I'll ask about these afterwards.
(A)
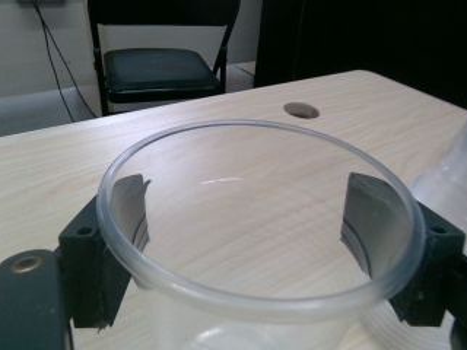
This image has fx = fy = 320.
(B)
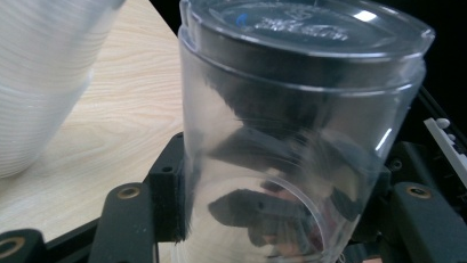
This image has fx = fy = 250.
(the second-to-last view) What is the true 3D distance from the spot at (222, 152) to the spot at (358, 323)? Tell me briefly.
About 14.5 cm, straight-line.
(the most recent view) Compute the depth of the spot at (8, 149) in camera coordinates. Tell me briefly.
Roughly 15.5 cm from the viewpoint.
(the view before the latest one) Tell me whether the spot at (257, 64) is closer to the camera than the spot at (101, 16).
No
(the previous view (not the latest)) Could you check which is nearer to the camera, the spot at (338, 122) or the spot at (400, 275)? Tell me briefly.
The spot at (400, 275) is nearer the lens.
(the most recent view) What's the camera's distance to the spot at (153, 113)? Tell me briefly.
Roughly 34.0 cm.
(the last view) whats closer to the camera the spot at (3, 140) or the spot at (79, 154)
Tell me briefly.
Going with the spot at (3, 140).
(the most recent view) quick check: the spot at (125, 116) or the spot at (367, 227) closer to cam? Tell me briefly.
Closer: the spot at (367, 227)
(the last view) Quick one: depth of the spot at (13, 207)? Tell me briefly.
Depth: 17.1 cm.
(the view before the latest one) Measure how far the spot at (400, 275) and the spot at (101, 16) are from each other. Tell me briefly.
Roughly 98.6 cm in a straight line.
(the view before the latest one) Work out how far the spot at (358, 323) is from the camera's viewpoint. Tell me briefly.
20.2 cm.
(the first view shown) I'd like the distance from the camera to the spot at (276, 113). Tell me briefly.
Depth: 42.7 cm.
